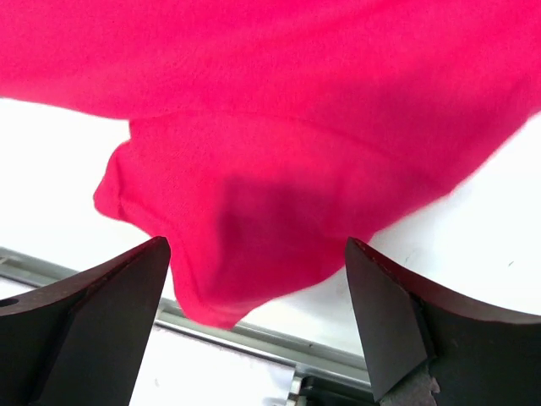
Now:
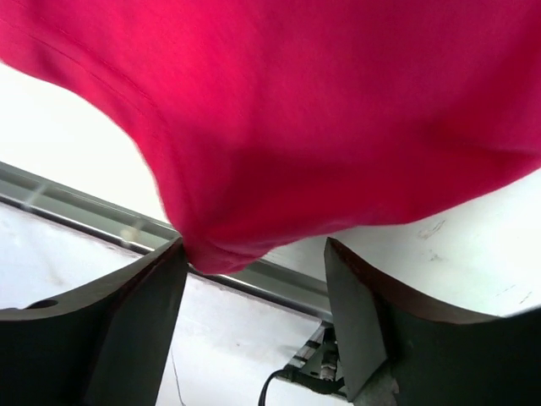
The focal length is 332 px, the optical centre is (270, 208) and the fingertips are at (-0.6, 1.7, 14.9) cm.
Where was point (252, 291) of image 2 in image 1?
[239, 349]
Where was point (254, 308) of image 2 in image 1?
[241, 361]
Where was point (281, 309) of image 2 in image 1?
[263, 362]
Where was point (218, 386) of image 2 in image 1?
out of view
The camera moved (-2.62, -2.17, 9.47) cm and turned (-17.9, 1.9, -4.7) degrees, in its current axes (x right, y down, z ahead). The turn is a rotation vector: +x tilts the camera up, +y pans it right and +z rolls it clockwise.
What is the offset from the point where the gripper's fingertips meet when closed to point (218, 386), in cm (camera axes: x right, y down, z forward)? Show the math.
In image 1: out of view, so can't triangulate
Depth ≈ 33.4 cm
Right of the camera ≈ -5.3 cm
Down from the camera ≈ 18.1 cm
From the fingertips = (right, down, depth) - fingertips = (-5.3, 18.1, 33.4) - (-0.6, 1.7, 14.9) = (-4.7, 16.4, 18.5) cm
Between the fingers? no
